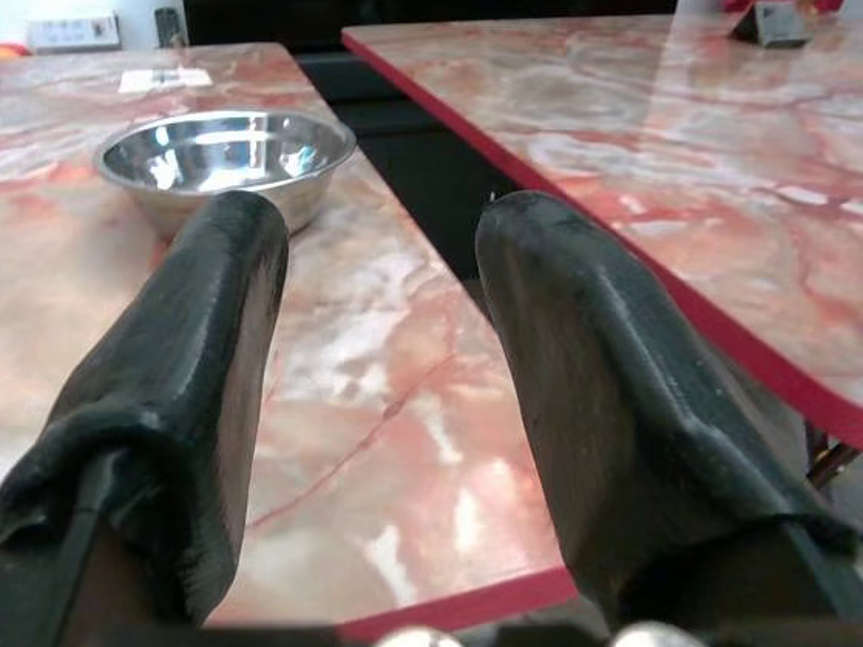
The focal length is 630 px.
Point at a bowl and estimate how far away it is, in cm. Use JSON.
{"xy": [172, 162], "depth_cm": 40.7}
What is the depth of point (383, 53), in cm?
79.5
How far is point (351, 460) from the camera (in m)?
0.223
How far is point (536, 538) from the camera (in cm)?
19.5
